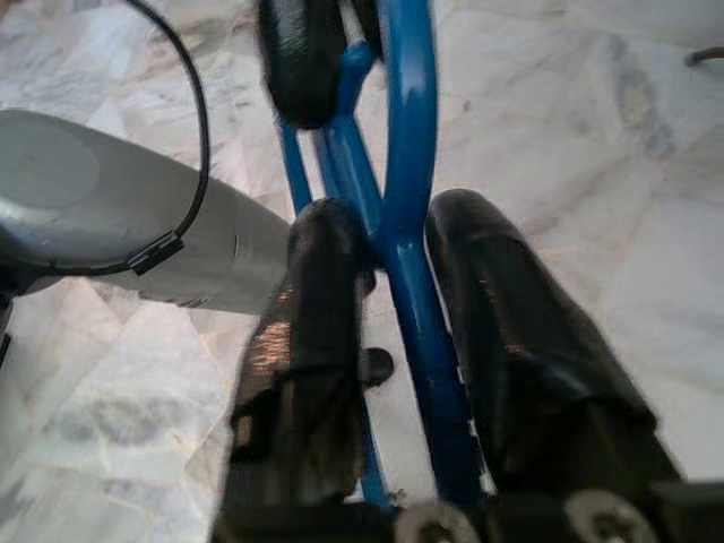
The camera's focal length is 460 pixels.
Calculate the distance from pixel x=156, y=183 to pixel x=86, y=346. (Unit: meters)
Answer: Close to 0.944m.
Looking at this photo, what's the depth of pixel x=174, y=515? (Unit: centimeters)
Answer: 80.9cm.
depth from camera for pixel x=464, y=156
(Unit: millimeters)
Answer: Roughly 968mm.
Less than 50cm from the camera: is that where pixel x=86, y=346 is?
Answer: Nope.
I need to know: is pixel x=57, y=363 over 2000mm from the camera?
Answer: Nope.
